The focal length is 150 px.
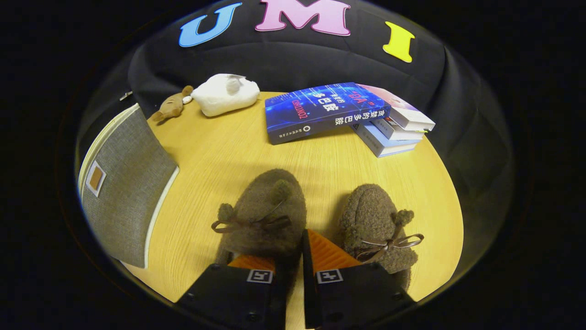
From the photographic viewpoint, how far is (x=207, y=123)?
342mm

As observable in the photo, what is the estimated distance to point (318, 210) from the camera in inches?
8.05

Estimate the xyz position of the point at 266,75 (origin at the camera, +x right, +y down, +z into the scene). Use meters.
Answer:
(-0.124, -0.446, 0.487)

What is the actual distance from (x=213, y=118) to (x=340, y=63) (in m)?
0.517

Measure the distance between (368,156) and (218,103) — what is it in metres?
0.389

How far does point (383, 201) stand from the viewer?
0.155 m

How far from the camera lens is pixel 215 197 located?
8.22 inches

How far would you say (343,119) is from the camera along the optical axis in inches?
10.72

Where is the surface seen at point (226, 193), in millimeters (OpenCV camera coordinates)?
(-110, 41, 216)

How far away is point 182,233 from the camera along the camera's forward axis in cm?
15.9

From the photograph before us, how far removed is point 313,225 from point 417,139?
0.358 m

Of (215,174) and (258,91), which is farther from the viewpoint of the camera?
(258,91)

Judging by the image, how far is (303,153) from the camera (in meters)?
0.280

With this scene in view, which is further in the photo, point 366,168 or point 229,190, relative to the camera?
point 366,168

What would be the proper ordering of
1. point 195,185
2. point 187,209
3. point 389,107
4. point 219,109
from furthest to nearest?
point 219,109 → point 389,107 → point 195,185 → point 187,209

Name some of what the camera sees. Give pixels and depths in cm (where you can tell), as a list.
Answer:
- plush toy (224, 94): 30.2 cm
- grey storage box (126, 187)
- wooden table (219, 161): 25.9 cm

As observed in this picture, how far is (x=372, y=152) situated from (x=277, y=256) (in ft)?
0.957

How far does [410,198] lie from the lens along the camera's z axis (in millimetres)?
217
